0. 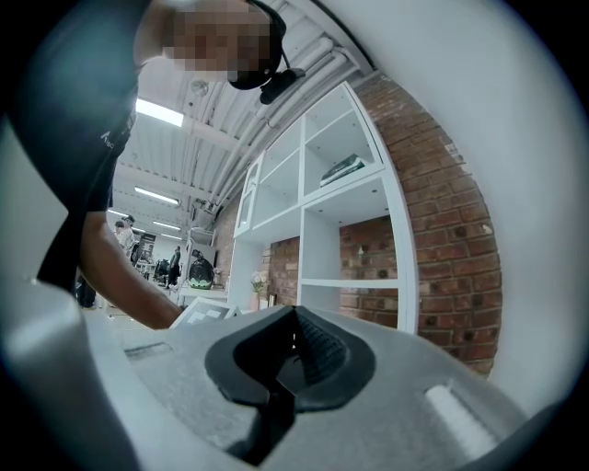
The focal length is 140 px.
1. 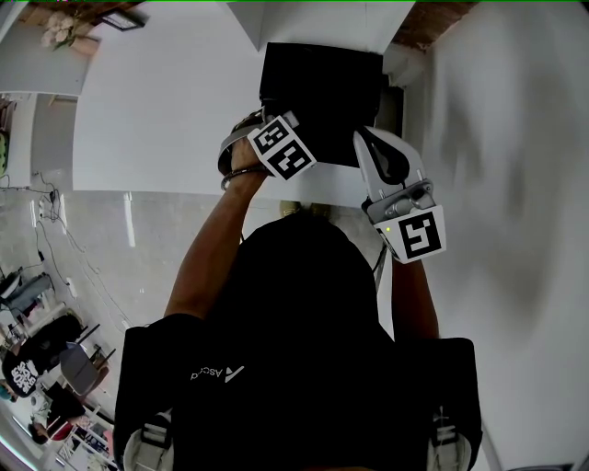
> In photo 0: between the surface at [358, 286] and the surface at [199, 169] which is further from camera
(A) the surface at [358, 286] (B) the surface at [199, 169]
(B)
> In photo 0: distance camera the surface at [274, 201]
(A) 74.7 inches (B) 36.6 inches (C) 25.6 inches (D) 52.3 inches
(B)
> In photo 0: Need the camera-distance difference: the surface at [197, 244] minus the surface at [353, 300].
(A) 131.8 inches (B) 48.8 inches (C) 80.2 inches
(C)
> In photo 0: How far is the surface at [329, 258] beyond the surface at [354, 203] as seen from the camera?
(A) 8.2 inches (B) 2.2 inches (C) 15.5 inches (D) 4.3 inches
(D)
